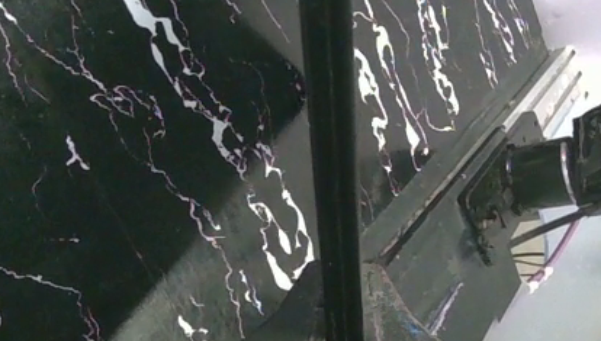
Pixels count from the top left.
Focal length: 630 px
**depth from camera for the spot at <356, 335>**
9.0 cm.

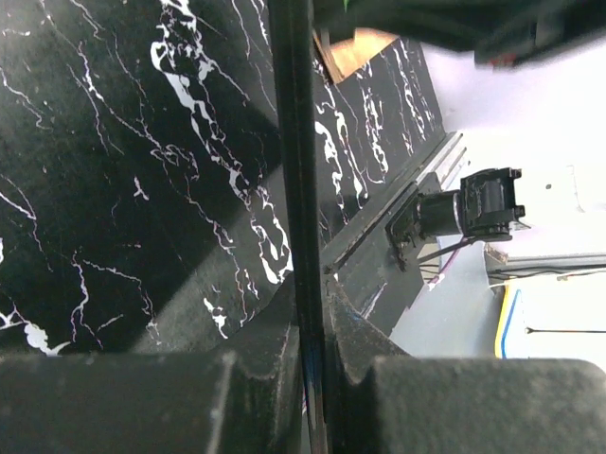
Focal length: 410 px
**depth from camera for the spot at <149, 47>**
28.2 cm.

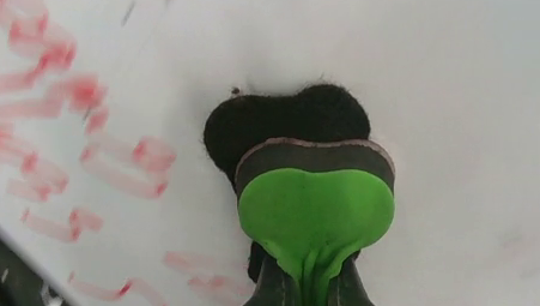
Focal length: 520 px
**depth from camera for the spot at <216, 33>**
12.3 cm.

